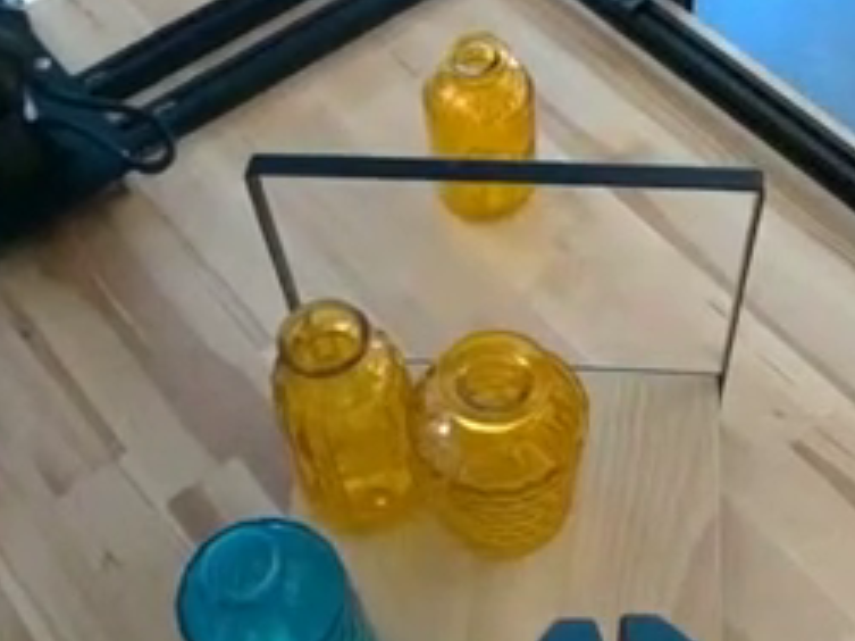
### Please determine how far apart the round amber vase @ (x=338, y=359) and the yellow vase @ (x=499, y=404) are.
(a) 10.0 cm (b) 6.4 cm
(b) 6.4 cm

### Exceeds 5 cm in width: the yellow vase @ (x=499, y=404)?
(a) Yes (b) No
(a) Yes

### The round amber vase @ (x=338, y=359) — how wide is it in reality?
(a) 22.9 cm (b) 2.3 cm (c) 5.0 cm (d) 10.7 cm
(c) 5.0 cm

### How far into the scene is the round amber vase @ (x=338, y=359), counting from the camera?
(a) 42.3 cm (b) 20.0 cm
(a) 42.3 cm

